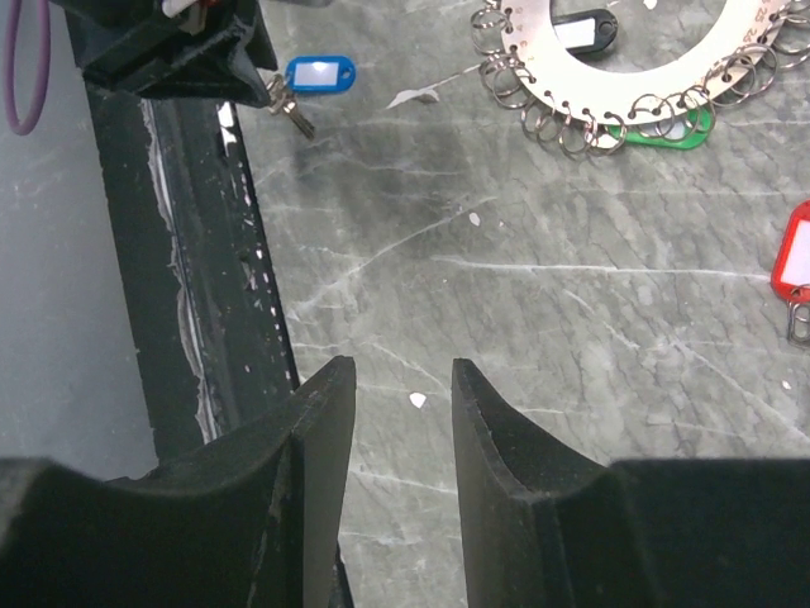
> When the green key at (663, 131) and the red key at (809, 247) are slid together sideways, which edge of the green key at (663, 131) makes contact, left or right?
Right
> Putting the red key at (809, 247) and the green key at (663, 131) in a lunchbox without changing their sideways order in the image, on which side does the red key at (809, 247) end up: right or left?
Right
